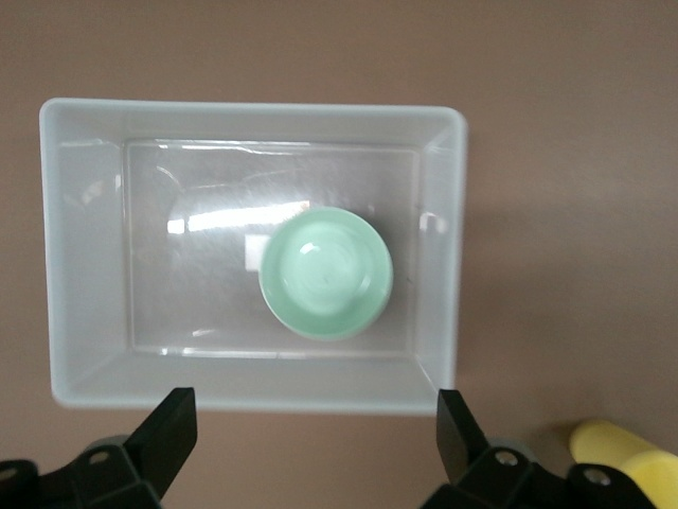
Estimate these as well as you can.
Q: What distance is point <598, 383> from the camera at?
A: Around 0.432 metres.
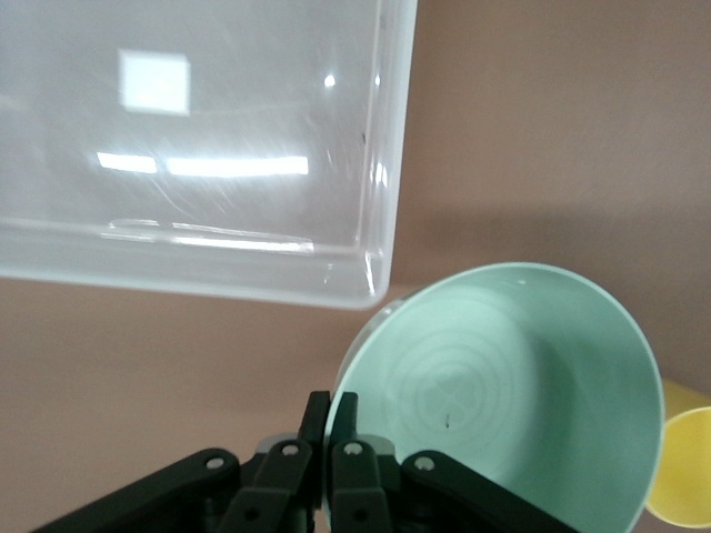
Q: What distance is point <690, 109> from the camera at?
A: Around 0.288 metres.
